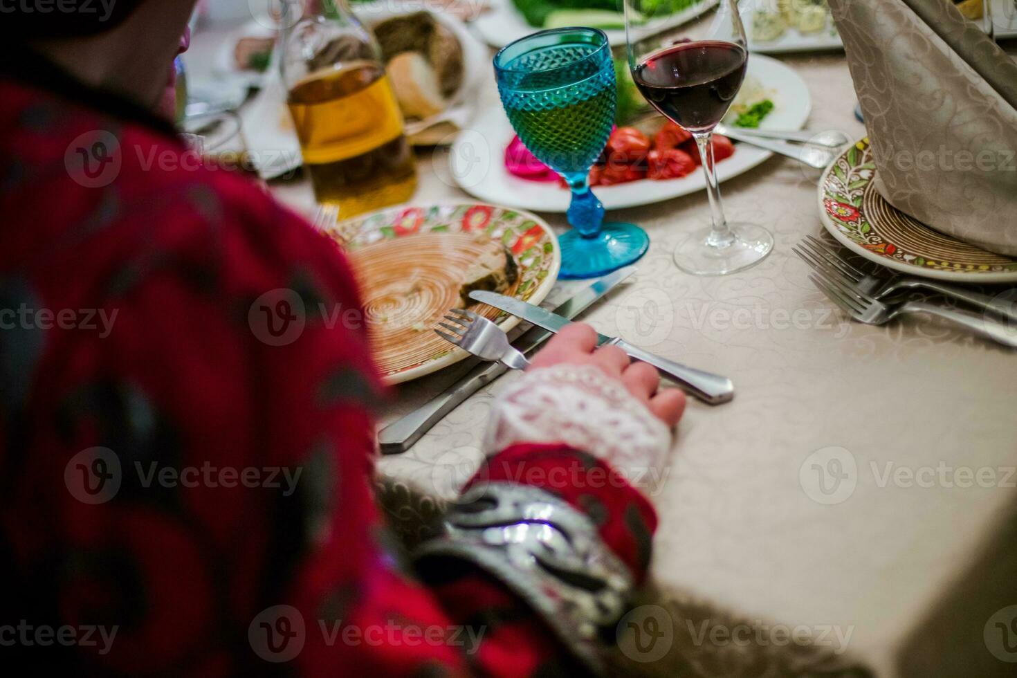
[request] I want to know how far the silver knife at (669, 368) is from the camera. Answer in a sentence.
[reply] Along the camera's viewing axis, the silver knife at (669, 368) is 79.4cm out.
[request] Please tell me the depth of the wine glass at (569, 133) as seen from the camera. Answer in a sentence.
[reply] From the lens, the wine glass at (569, 133) is about 95.4cm away.
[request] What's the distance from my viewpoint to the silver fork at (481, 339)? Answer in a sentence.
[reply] From the viewpoint of this photo, the silver fork at (481, 339) is 84.0cm away.
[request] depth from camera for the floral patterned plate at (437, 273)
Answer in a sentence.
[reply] Looking through the camera, the floral patterned plate at (437, 273) is about 98.2cm away.
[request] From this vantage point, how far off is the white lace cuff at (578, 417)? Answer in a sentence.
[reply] Along the camera's viewing axis, the white lace cuff at (578, 417) is 72.0cm out.
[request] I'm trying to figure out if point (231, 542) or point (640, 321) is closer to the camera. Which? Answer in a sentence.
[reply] The nearer to the camera, of point (231, 542) and point (640, 321), is point (231, 542).
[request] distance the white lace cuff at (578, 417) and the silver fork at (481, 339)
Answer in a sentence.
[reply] The white lace cuff at (578, 417) and the silver fork at (481, 339) sit about 14.2cm from each other.
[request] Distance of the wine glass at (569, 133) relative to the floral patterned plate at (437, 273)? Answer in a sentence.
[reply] From the floral patterned plate at (437, 273) to the wine glass at (569, 133) it is 15.3cm.
